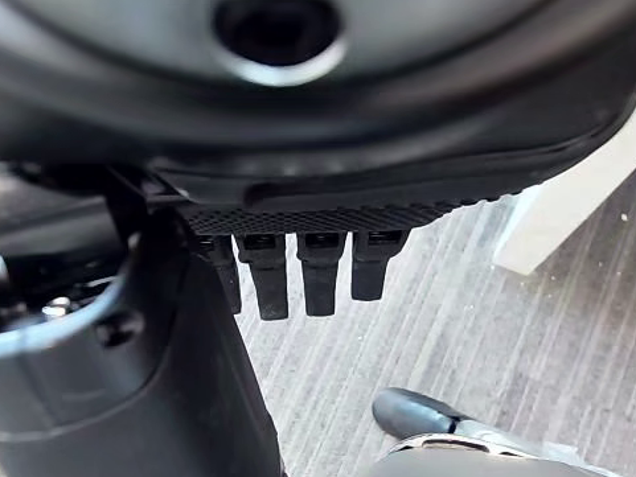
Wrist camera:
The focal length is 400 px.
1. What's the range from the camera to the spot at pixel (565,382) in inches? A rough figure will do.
21
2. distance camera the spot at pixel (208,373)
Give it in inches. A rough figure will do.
2
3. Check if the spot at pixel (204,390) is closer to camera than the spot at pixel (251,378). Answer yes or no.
Yes
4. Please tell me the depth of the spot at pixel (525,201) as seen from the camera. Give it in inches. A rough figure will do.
21
